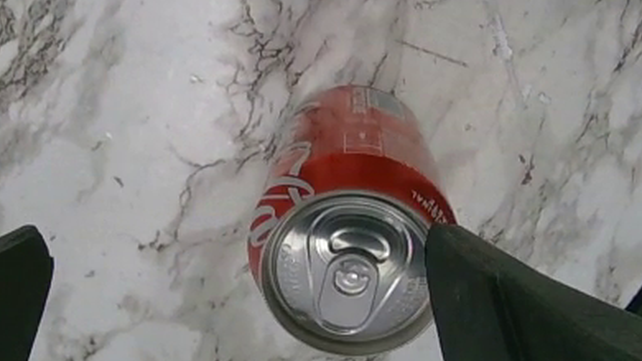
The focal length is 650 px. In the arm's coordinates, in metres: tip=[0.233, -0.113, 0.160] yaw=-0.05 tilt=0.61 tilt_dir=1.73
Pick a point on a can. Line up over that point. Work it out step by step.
Can: at (351, 200)
Where the gripper would land: (271, 162)
Offset right in the picture ≈ 0.026 m
Offset up in the picture ≈ -0.003 m
Picture right, in the arm's axes = (cos(yaw), sin(yaw)) = (cos(-0.05), sin(-0.05)) = (0.999, -0.050)
Picture up, in the arm's axes = (-sin(yaw), cos(yaw)) = (0.050, 0.999)
Move = offset right × picture right + offset up × picture up = 0.026 × (0.999, -0.050) + (-0.003) × (0.050, 0.999) = (0.026, -0.004) m
Target = tip + move = (0.233, -0.113) + (0.026, -0.004) = (0.259, -0.117) m
Length of the move = √(0.026² + (-0.004)²) = 0.026 m
Lined up before the move (within 0.02 m)? 0.026 ≥ 0.02, so no
